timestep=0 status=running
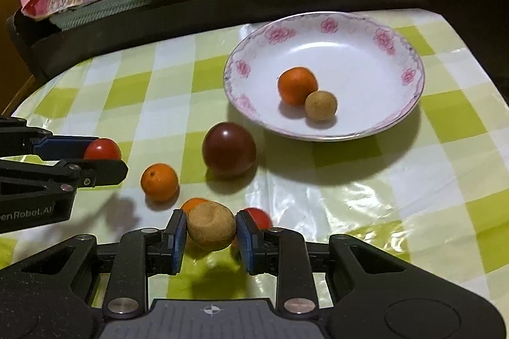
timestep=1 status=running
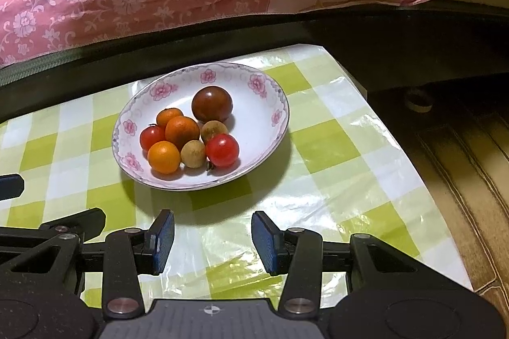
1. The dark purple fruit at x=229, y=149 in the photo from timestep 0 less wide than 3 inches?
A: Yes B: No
A: Yes
